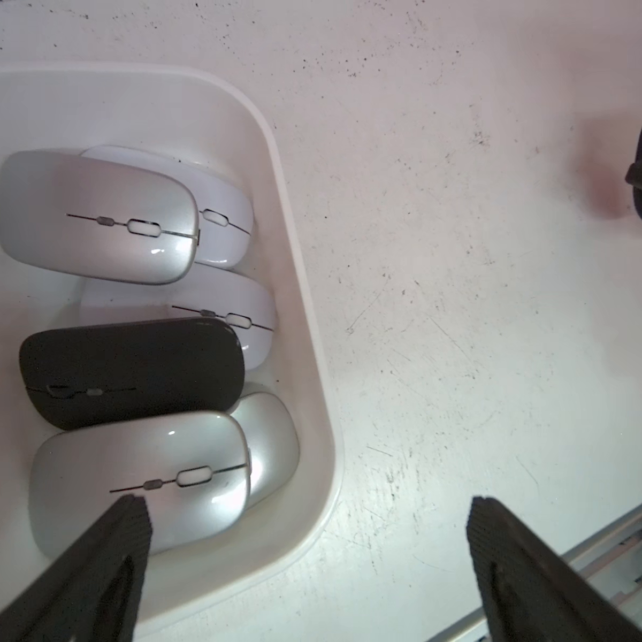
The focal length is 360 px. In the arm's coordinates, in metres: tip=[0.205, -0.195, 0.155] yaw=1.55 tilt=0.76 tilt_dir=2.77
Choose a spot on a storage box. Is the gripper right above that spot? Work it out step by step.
Storage box: pixel (84, 71)
Spot straight below the gripper: (255, 459)
Gap right in the image ≈ -0.100 m
Gap up in the image ≈ 0.180 m
Image right, in the arm's axes = (cos(yaw), sin(yaw)) = (cos(1.55), sin(1.55)) = (0.021, 1.000)
Image up, in the arm's axes = (-sin(yaw), cos(yaw)) = (-1.000, 0.021)
Move = gap right * image right + gap up * image up = -0.100 * (0.021, 1.000) + 0.180 * (-1.000, 0.021) = (-0.182, -0.096) m
Target = tip + move = (0.205, -0.195) + (-0.182, -0.096) = (0.023, -0.291) m
Length of the move = sqrt((-0.182)^2 + (-0.096)^2) = 0.206 m
Lined up (within 0.02 m)? 0.206 >= 0.02, so no
